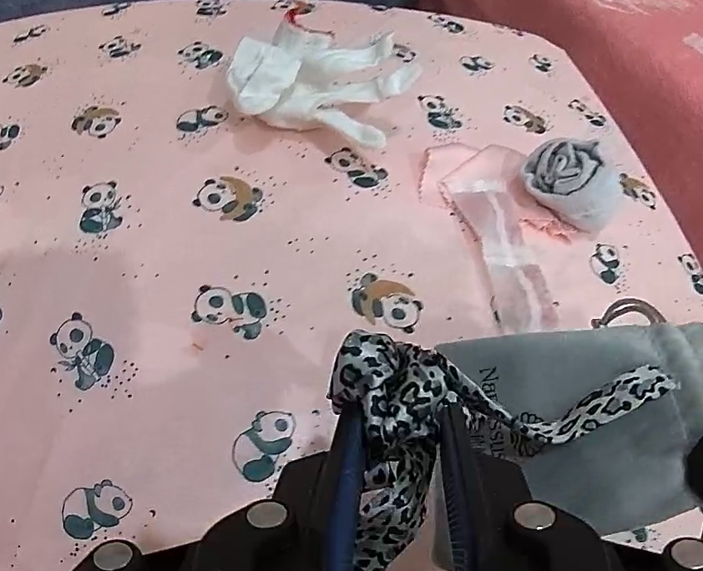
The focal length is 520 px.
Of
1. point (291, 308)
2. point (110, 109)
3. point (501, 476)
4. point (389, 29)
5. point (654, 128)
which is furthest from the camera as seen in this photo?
point (654, 128)

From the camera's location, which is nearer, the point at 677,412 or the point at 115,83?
the point at 677,412

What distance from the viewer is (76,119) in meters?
0.286

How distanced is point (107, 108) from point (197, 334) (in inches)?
7.00

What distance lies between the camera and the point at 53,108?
29.0 cm

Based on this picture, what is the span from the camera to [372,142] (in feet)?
0.888

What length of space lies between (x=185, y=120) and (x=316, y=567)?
28.6cm

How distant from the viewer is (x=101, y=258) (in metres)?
0.236

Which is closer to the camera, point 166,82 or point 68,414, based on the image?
point 68,414

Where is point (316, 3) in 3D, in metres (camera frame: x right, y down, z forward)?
(-0.035, -0.244, 0.400)

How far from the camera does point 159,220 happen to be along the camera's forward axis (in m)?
0.254

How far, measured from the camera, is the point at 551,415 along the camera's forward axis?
5.32 inches

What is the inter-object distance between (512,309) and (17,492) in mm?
256

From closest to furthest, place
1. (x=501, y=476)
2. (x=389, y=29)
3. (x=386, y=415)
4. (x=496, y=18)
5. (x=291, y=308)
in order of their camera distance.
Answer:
1. (x=501, y=476)
2. (x=386, y=415)
3. (x=291, y=308)
4. (x=389, y=29)
5. (x=496, y=18)

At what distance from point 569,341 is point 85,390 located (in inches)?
7.68

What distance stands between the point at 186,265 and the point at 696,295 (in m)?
0.318

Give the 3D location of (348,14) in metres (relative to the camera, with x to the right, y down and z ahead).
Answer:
(-0.007, -0.231, 0.396)

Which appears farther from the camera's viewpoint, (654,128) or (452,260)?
(654,128)

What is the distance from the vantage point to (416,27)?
1.324ft

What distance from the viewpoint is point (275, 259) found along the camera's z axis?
25.4 cm

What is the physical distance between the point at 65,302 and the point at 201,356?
0.075 metres

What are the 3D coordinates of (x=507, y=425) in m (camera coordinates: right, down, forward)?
(0.042, 0.038, 0.131)

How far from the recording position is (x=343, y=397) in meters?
0.117
